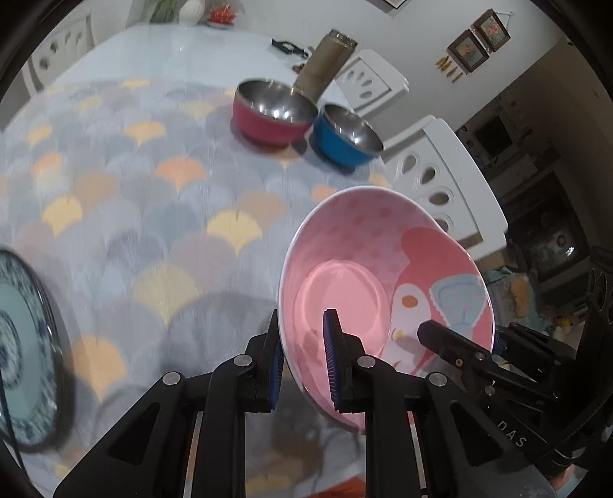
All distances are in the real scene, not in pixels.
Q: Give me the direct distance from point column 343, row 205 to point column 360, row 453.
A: roughly 0.259 m
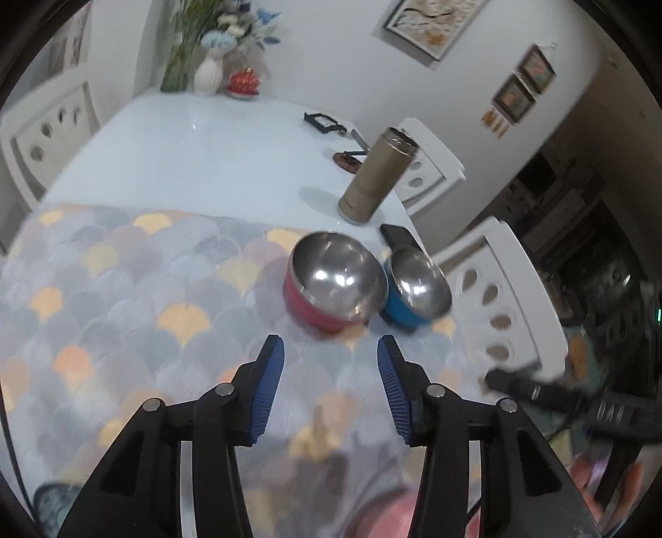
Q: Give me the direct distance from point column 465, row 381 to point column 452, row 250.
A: roughly 0.309 m
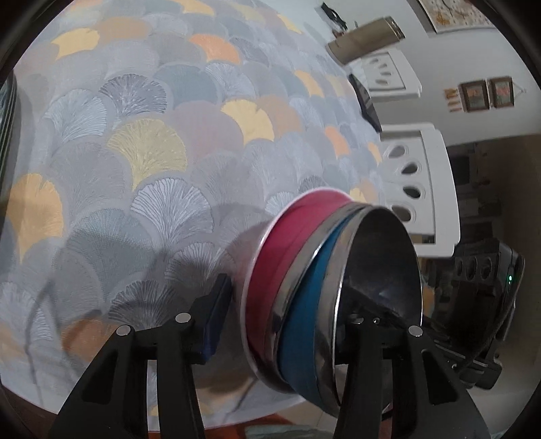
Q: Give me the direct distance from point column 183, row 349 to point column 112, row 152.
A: roughly 0.116 m
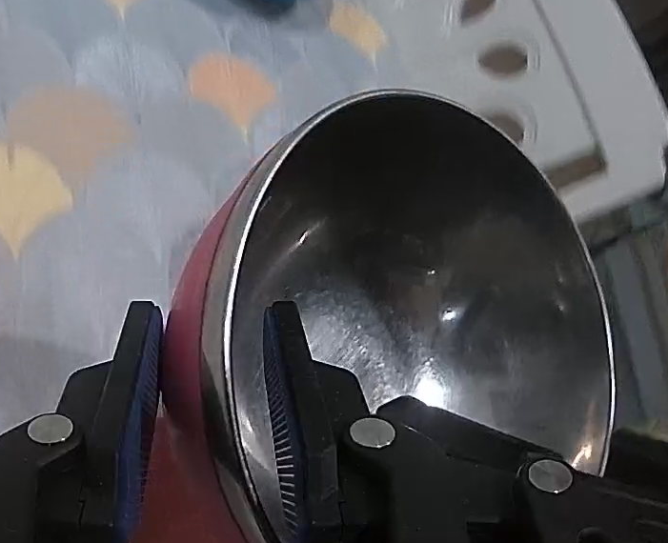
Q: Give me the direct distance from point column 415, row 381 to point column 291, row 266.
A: roughly 0.057 m
